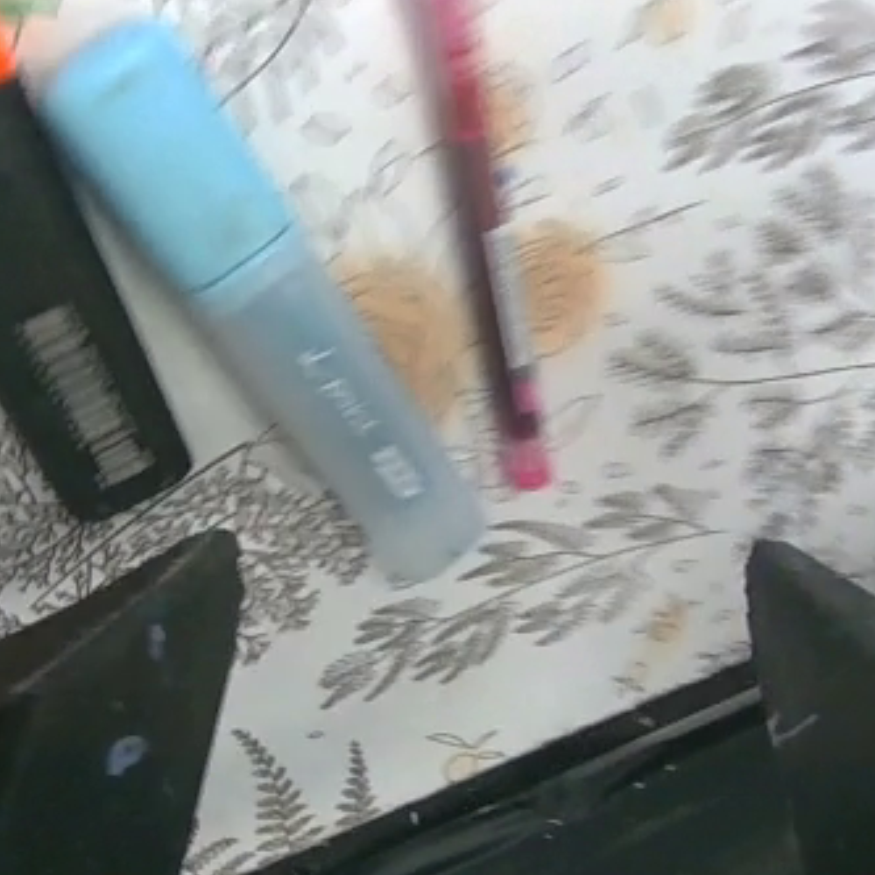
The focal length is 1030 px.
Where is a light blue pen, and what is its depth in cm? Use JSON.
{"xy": [132, 114], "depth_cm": 15.9}
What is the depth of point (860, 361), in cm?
27.5
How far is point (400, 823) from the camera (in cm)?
24.9
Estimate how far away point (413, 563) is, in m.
0.221
